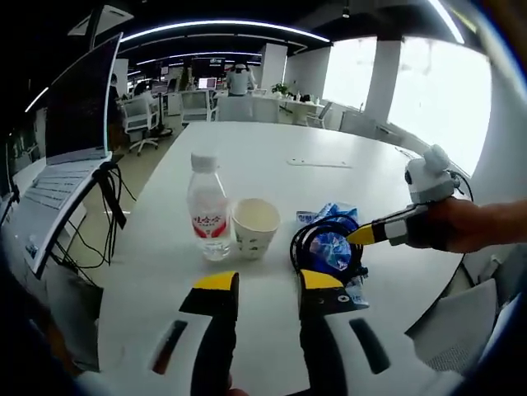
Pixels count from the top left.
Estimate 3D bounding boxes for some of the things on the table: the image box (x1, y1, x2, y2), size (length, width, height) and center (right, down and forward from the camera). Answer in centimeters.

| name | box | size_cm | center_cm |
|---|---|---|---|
| clear plastic water bottle | [187, 153, 231, 262] | [4.9, 2.1, 17.2] | [-6.8, 3.2, 21.8] |

